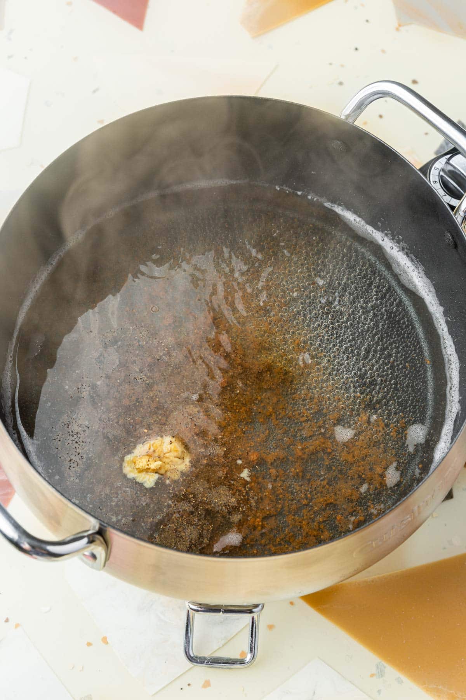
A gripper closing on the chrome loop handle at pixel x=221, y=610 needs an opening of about 2 inches.
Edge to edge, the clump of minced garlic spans 1 inch.
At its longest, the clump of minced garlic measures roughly 2 inches.
